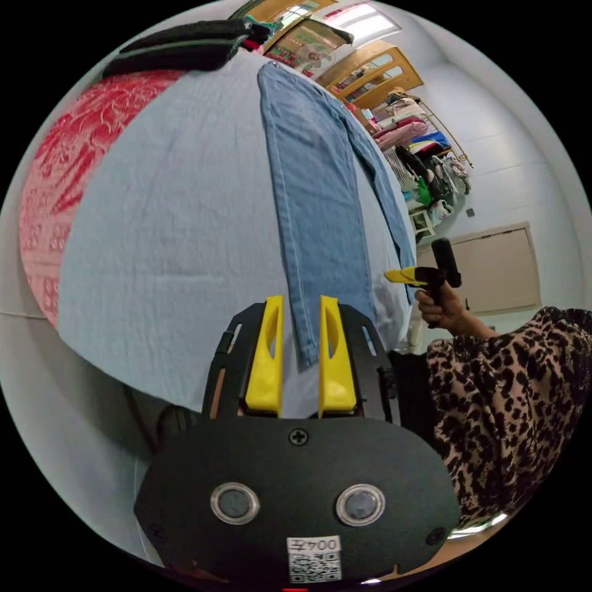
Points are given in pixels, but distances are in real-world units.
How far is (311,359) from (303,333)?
32 mm

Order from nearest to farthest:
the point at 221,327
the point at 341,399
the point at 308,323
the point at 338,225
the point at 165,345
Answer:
the point at 341,399 → the point at 165,345 → the point at 221,327 → the point at 308,323 → the point at 338,225

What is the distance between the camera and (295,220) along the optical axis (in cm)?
21.0

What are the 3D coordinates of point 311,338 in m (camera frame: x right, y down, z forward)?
(0.015, 0.043, 0.202)

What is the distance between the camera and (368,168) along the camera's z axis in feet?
1.433

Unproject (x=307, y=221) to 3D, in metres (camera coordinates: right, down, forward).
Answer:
(0.012, -0.108, 0.224)

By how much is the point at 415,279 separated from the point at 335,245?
0.164m

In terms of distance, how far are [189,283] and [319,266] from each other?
6.22 inches

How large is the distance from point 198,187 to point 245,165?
0.243 feet

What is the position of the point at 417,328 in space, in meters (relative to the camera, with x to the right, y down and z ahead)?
(1.147, 0.269, 1.450)

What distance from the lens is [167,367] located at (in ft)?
0.361

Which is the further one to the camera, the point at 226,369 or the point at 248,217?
the point at 248,217

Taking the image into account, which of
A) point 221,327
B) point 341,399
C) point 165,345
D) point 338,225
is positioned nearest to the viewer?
point 341,399

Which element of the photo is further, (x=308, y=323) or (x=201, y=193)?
(x=308, y=323)

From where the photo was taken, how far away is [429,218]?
59.64 inches

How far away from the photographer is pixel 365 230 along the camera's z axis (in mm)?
335

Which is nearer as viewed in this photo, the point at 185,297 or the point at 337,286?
the point at 185,297

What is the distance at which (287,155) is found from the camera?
218 millimetres

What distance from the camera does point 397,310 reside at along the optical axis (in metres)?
0.396

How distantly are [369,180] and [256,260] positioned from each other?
47.5cm

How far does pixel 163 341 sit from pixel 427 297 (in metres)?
0.406

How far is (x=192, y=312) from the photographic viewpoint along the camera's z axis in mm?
129

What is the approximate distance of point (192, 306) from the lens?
0.427ft
